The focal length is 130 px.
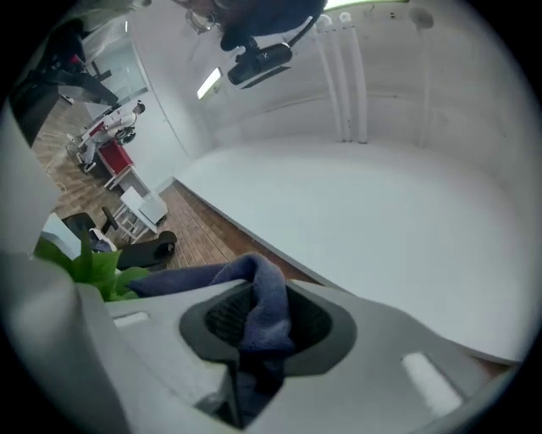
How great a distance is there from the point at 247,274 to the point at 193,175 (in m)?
2.433

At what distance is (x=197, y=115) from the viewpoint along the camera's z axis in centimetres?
287.1

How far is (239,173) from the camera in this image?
4.285 ft

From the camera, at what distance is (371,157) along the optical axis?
828 mm

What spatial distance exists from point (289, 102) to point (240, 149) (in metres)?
1.148

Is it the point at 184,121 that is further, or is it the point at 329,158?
the point at 184,121

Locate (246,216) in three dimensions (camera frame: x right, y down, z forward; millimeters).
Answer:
(-159, 3, 761)

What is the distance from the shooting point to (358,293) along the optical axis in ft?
1.063

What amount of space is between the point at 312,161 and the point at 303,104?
0.994 m

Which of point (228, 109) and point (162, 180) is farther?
point (162, 180)

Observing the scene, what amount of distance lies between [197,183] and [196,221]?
0.710 m

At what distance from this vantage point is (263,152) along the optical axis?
5.184 feet

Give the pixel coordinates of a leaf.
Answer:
[80,262]

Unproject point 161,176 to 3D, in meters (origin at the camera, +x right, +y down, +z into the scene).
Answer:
(-3.043, -1.077, 2.772)

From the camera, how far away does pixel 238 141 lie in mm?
2736

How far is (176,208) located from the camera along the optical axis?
1578 millimetres

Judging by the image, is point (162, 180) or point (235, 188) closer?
point (235, 188)

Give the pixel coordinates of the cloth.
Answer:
(262, 308)

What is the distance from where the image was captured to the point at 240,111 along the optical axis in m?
2.083
